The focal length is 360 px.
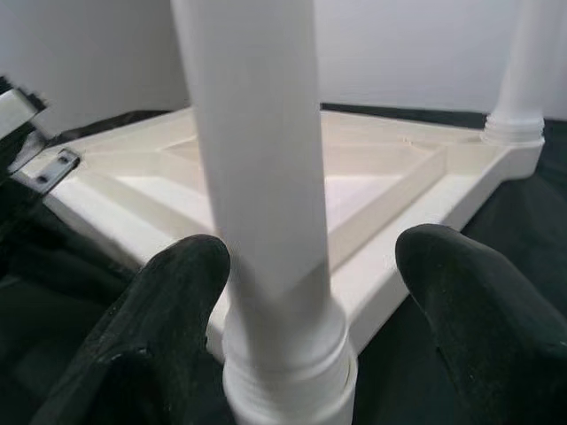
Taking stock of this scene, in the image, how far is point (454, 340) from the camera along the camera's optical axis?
0.073 meters

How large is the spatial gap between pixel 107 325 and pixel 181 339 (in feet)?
0.042

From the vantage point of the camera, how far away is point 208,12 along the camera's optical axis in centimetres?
7.5

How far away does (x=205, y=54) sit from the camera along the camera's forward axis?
7.9 centimetres

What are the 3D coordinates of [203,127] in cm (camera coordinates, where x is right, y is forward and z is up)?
(-1.9, 8.8, 2.0)

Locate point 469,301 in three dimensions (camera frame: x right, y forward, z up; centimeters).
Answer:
(3.6, 6.8, -1.8)

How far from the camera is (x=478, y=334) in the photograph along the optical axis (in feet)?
0.215

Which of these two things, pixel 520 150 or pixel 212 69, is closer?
pixel 212 69

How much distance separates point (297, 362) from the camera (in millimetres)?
104

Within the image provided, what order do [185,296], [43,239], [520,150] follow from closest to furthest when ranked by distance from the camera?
1. [185,296]
2. [43,239]
3. [520,150]

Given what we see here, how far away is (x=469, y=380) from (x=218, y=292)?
0.185 ft

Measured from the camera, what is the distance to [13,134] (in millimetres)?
145

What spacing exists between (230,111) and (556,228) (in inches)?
10.43

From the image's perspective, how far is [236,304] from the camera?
0.346ft

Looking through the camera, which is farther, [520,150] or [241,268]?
[520,150]

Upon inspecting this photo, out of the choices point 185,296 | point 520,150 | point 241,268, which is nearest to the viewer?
point 185,296

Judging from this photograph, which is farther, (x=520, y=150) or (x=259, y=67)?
(x=520, y=150)

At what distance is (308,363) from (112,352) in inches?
2.51

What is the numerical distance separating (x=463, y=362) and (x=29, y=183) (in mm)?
176

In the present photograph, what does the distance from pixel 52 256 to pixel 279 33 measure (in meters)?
0.162

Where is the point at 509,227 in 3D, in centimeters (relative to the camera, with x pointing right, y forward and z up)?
(16.2, 25.3, -1.5)

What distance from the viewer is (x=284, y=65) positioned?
0.250ft

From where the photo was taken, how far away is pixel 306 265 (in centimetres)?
9.8
